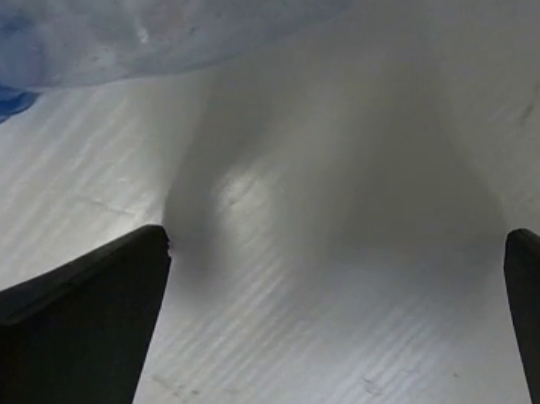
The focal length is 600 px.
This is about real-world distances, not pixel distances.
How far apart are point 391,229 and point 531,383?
0.161ft

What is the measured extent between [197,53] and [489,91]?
0.070 m

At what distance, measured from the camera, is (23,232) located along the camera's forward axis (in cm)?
16.3

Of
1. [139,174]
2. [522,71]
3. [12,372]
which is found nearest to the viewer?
[12,372]

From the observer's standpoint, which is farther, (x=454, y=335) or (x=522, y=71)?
(x=454, y=335)

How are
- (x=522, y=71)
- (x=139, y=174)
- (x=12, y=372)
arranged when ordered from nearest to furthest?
(x=12, y=372), (x=522, y=71), (x=139, y=174)

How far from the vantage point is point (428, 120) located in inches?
5.52

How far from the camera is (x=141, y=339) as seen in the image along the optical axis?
0.140m

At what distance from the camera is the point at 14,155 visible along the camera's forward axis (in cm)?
15.7

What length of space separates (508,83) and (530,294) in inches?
1.96

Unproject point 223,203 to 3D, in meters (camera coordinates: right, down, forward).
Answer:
(-0.011, 0.000, 0.154)

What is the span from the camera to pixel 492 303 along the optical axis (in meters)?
0.153

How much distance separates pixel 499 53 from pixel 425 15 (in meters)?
0.020

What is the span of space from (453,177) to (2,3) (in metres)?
0.110

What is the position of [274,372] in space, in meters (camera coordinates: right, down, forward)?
(0.002, 0.047, 0.167)

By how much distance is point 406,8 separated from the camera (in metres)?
0.133

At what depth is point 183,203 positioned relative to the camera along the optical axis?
15.5cm

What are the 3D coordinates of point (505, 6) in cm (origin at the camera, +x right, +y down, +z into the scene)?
(5.5, -4.5, 13.0)

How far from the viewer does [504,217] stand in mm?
145

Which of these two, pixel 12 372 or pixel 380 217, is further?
pixel 380 217

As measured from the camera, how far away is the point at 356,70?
139 millimetres

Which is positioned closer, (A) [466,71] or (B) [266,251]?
(A) [466,71]

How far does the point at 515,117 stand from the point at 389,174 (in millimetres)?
34
